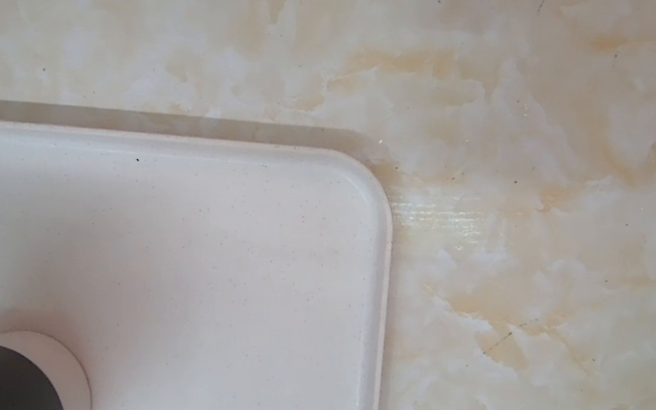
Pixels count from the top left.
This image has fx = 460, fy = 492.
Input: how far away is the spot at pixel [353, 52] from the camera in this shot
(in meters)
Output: The depth is 0.228m.
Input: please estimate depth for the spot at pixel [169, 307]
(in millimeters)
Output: 222mm from the camera.
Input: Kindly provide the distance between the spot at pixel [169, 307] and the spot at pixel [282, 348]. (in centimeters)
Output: I'd say 5.9cm.
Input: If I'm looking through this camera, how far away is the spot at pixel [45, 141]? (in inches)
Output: Roughly 8.6in.
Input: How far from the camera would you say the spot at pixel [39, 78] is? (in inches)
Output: The spot at pixel [39, 78] sits about 8.6in away.
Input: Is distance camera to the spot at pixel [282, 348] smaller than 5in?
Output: No
